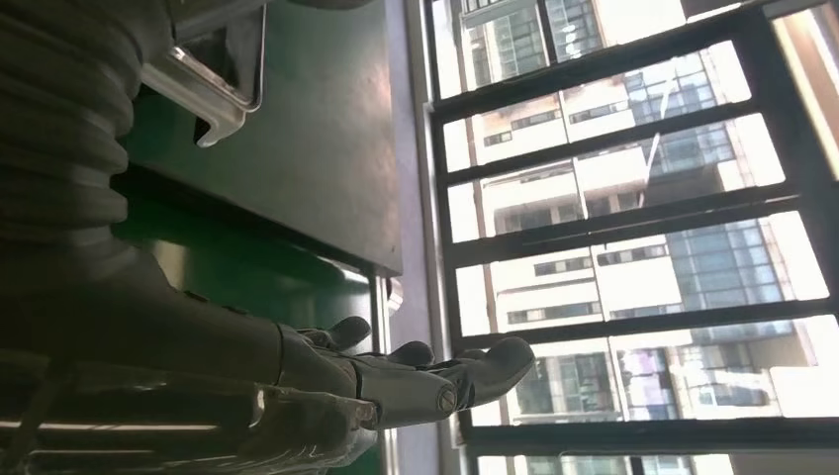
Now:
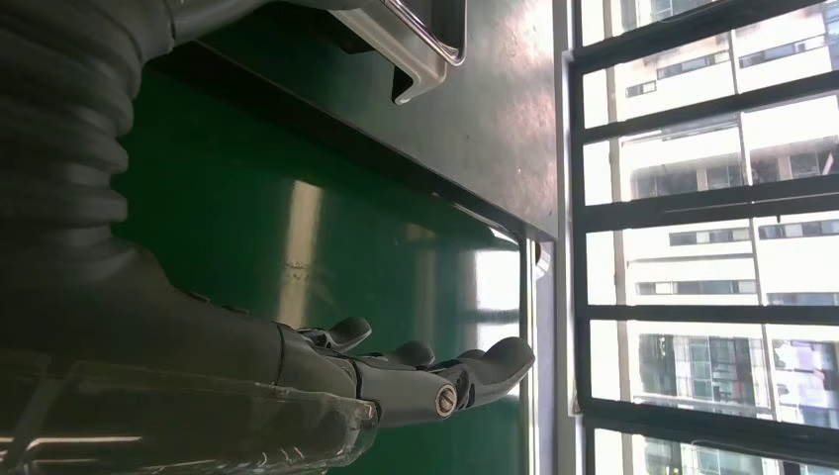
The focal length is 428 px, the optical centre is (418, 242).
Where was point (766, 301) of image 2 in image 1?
[609, 317]
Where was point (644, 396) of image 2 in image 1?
[522, 417]
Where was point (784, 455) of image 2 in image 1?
[632, 451]
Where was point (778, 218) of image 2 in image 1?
[605, 245]
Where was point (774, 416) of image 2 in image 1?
[623, 417]
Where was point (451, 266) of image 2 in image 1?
[290, 308]
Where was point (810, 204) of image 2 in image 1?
[631, 232]
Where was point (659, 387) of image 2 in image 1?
[536, 407]
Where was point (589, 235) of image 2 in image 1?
[459, 270]
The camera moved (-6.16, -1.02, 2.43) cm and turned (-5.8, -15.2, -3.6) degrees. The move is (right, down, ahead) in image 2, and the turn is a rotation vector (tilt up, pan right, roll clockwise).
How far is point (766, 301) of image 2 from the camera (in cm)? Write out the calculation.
Match in image 1: (609, 317)
Lens distortion: small
Corrected for the turn = (609, 317) rotated by (5.8, 15.2, 3.6) degrees = (758, 300)
Parallax in x = 758 - 766 = -8 px, too small to triangulate
Depth by eye ≈ 230.5 cm
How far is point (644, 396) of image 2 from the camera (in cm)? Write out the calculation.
Match in image 1: (522, 417)
Lens distortion: small
Corrected for the turn = (522, 417) rotated by (5.8, 15.2, 3.6) degrees = (636, 393)
Parallax in x = 636 - 644 = -8 px, too small to triangulate
Depth by eye ≈ 247.1 cm
